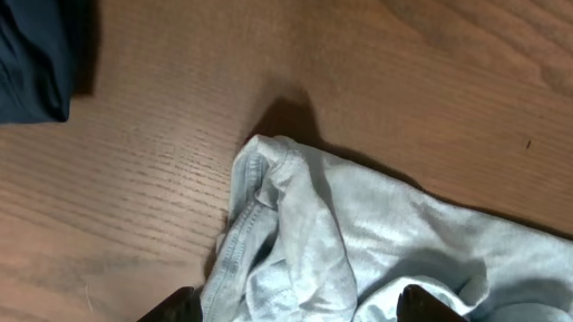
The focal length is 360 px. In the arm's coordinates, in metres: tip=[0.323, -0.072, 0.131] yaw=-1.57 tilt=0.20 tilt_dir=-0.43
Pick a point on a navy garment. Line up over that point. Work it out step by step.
Navy garment: at (13, 16)
Going straight down, the gripper lands at: (281, 181)
Gap right in the image ~ -0.124 m
Gap up in the image ~ 0.084 m
Image right, in the arm's axes = (cos(yaw), sin(yaw)) = (cos(-1.57), sin(-1.57)) = (0.001, -1.000)
Image up, in the arm's axes = (-sin(yaw), cos(yaw)) = (1.000, 0.001)
Move = gap right * image right + gap up * image up = -0.124 * (0.001, -1.000) + 0.084 * (1.000, 0.001) = (0.084, 0.124) m
Goal = tip + move = (0.323, -0.072) + (0.084, 0.124) = (0.407, 0.052) m
Distance to move = sqrt(0.084**2 + 0.124**2) = 0.150 m
Already lined up (within 0.02 m)? 0.150 >= 0.02, so no
